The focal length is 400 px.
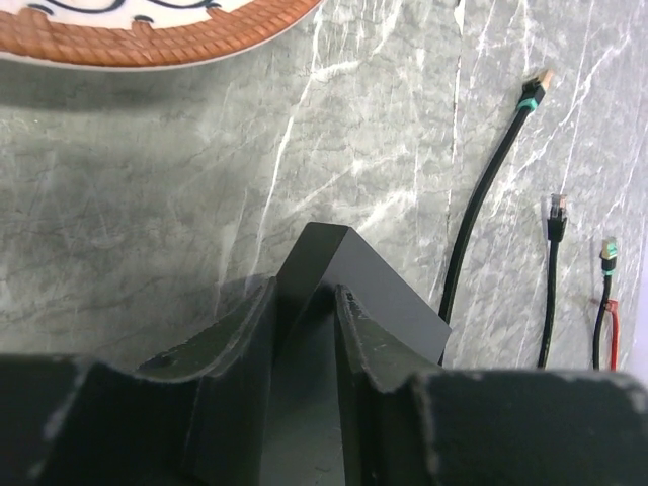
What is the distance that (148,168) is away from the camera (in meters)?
0.126

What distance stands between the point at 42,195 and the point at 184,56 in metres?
0.057

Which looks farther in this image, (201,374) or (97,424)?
(201,374)

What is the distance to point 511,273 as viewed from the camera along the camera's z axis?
311 millimetres

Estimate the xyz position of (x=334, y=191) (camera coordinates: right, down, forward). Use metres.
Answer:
(0.005, -0.024, 0.179)

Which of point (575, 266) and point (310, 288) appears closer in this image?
point (310, 288)

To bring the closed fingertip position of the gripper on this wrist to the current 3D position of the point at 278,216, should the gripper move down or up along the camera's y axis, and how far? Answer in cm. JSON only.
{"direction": "up", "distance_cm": 3.0}

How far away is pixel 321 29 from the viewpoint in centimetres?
16.4

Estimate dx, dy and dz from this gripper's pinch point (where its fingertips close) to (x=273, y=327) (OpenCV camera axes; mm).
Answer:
(-10, 10, -16)

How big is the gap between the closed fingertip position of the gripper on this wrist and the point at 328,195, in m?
0.049

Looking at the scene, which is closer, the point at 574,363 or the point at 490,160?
the point at 490,160

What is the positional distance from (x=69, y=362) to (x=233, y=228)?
0.379ft

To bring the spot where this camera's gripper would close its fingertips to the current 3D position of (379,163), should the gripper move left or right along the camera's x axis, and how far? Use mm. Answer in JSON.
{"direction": "right", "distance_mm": 34}

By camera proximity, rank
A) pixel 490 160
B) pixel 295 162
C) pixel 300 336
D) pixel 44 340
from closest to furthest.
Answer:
pixel 44 340
pixel 300 336
pixel 295 162
pixel 490 160

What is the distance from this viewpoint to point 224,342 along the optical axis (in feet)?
0.292

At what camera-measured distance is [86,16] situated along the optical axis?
8.8cm

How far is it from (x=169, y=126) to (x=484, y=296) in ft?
0.791

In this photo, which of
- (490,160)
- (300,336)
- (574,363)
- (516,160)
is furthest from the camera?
(574,363)

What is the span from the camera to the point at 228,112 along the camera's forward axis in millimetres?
142

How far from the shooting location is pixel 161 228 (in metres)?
0.131

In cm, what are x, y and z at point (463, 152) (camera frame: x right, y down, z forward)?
(8.7, -5.8, 24.6)

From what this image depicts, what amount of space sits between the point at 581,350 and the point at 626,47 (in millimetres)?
351

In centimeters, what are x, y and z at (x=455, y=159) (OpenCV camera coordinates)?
(8.1, -5.2, 24.1)

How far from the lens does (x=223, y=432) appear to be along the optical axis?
7.0cm

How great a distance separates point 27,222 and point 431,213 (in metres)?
0.190

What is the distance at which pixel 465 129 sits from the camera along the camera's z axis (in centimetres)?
24.4

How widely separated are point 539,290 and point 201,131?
330mm
